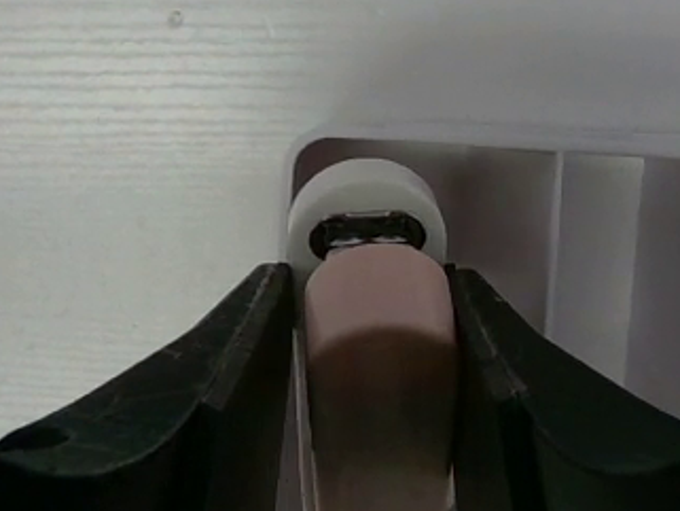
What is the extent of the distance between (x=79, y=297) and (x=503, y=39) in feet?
0.454

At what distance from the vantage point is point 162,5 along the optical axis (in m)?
0.223

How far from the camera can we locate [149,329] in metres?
0.239

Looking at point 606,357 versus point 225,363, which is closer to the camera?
point 225,363

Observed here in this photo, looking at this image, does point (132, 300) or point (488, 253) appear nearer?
point (488, 253)

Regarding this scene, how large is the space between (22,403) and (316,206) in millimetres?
139

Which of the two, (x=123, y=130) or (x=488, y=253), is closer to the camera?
(x=488, y=253)

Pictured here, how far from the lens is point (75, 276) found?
236 millimetres

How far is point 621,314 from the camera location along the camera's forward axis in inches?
9.37

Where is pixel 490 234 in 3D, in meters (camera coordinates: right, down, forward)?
(0.028, -0.004, 0.153)

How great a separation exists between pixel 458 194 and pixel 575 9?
3.97 inches

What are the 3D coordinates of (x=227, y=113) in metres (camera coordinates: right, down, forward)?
(-0.031, -0.039, 0.229)

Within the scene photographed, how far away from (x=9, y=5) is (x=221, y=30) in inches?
2.27

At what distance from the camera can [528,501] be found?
77 mm

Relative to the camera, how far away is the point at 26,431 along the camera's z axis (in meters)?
0.079

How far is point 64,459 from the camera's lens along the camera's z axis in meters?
0.068

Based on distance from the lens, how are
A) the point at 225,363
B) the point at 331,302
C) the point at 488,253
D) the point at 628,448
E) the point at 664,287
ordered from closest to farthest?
the point at 628,448
the point at 225,363
the point at 331,302
the point at 488,253
the point at 664,287

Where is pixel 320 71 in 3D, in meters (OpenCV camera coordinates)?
(-0.005, -0.051, 0.227)

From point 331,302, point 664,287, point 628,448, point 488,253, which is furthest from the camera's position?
point 664,287

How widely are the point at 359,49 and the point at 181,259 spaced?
76 millimetres

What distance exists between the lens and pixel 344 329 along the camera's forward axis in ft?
0.408

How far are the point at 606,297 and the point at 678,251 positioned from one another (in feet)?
0.091

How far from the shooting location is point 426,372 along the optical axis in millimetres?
126
